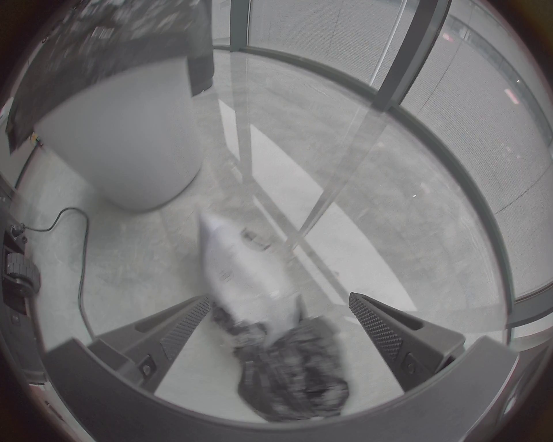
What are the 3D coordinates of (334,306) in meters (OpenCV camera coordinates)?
(0.071, 0.103, 0.158)

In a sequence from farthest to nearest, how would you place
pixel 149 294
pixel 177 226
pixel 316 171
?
pixel 316 171, pixel 177 226, pixel 149 294

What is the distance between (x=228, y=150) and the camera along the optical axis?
10.16 inches

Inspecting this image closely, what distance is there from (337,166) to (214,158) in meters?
0.233

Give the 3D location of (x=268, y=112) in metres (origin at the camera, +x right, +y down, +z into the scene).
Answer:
(-0.018, -0.279, 0.330)

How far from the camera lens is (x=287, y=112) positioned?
34.0cm

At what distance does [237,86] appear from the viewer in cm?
40.9

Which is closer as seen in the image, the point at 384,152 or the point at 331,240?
the point at 331,240

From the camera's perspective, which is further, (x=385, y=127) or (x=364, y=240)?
(x=385, y=127)

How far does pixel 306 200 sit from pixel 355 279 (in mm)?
133

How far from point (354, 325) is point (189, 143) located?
31.9 centimetres

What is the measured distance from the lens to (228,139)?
27.2 centimetres

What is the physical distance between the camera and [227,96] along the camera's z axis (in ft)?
1.195

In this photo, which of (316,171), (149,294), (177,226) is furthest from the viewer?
(316,171)

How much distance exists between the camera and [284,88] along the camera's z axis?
42.3cm

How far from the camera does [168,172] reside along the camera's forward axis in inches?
6.32

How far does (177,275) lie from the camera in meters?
0.156

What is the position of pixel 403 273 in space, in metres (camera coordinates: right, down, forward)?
(0.200, 0.083, 0.182)

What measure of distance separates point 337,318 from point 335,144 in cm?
32.7

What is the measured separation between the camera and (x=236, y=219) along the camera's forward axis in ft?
0.652

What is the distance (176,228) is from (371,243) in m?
0.284

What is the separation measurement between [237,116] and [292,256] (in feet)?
1.142

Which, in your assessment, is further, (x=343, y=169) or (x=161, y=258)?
(x=343, y=169)
